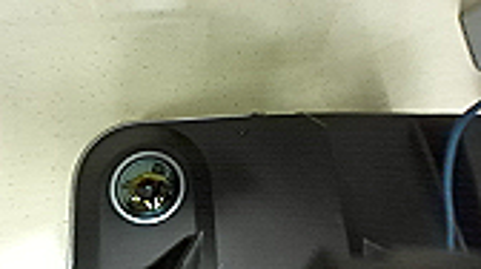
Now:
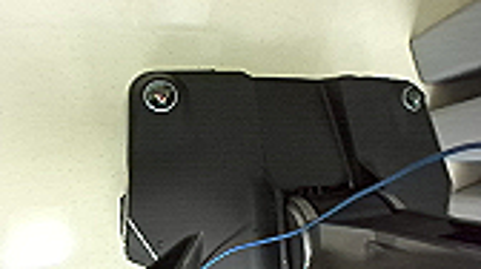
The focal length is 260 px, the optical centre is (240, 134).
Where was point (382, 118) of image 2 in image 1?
out of view
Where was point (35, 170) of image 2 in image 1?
out of view
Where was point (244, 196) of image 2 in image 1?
out of view
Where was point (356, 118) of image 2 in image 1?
out of view
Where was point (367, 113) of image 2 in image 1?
out of view
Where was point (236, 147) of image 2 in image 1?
out of view
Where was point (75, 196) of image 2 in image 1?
out of view
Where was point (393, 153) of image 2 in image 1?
out of view
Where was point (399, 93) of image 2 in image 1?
out of view
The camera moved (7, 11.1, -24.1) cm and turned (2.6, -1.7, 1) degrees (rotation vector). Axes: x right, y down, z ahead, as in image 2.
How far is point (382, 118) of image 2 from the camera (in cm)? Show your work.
Match in image 1: out of view, so can't triangulate
Depth by eye ≈ 55.0 cm
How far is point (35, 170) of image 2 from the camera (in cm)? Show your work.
Match in image 1: out of view, so can't triangulate
Depth by eye ≈ 62.7 cm
